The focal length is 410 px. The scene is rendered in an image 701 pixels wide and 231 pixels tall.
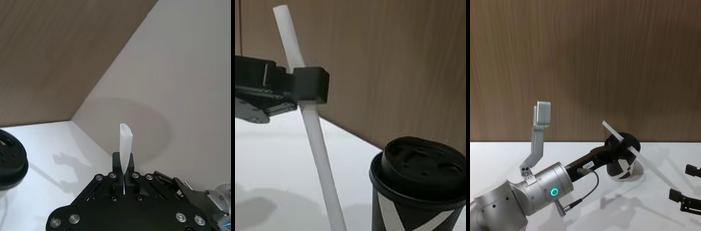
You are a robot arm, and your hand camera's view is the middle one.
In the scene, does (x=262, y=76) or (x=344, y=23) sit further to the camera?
(x=344, y=23)

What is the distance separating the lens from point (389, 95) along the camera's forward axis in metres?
0.557

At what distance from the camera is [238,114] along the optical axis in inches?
11.12

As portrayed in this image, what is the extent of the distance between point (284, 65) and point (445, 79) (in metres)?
0.301

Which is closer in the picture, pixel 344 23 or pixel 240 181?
pixel 240 181

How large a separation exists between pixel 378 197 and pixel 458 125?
186mm

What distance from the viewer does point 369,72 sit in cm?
57.2

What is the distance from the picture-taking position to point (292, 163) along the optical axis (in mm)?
531

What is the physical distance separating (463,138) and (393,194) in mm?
194

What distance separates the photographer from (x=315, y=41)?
24.83 inches

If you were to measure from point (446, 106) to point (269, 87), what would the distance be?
1.016 feet

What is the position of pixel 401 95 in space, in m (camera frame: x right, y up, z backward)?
(0.063, 0.025, -0.543)

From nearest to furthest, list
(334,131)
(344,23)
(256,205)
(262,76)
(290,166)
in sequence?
1. (262,76)
2. (256,205)
3. (290,166)
4. (344,23)
5. (334,131)

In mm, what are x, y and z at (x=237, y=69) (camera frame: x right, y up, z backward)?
(-64, 26, -230)

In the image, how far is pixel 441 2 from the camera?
1.555ft

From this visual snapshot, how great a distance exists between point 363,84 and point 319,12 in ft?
0.409

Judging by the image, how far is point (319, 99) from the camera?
0.243 m

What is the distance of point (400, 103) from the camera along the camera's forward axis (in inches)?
21.64

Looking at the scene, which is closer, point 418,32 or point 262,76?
point 262,76

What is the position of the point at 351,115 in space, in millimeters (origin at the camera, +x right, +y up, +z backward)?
(1, -2, -616)

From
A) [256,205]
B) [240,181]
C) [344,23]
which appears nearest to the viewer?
[256,205]

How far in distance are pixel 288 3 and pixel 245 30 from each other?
0.466ft

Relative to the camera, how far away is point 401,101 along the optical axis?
21.57 inches
